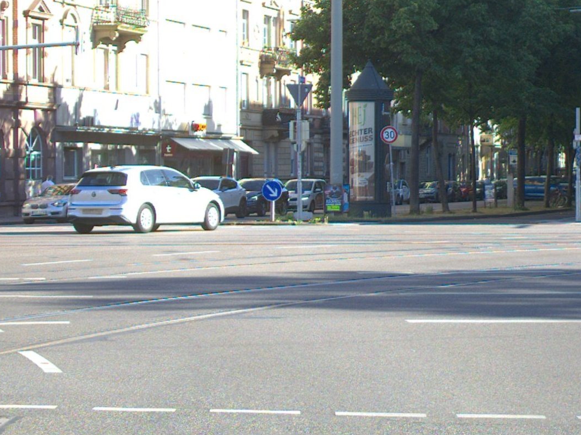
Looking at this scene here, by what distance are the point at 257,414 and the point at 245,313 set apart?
22.2 feet

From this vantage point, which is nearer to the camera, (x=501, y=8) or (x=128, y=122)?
(x=501, y=8)

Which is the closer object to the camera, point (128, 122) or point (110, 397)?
point (110, 397)

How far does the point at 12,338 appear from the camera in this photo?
15.2m

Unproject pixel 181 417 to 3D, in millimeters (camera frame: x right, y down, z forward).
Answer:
(-615, 1128, 10727)

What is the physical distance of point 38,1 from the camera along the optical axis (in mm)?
73791

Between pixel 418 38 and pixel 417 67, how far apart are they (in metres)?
3.25

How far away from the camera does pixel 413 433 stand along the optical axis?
405 inches

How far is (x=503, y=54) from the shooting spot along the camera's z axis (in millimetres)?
68028

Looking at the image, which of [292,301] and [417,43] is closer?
[292,301]

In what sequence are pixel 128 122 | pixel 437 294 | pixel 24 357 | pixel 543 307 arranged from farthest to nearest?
pixel 128 122
pixel 437 294
pixel 543 307
pixel 24 357

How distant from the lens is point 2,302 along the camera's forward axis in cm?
1886

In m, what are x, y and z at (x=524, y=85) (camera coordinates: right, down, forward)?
(9.34, -5.25, 75.11)

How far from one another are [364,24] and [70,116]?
47.3 feet

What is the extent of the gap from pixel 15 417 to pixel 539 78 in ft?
214

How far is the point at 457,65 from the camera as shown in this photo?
224 feet

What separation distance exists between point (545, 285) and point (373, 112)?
4378 centimetres

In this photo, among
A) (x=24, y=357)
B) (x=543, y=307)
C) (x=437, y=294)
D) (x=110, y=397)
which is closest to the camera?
(x=110, y=397)

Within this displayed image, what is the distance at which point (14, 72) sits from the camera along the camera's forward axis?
2848 inches

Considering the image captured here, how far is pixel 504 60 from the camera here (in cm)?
6905

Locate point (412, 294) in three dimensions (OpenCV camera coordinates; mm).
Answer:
(1291, 809, 19856)

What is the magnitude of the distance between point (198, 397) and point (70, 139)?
65.9 metres

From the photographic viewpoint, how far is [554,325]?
16.7 meters
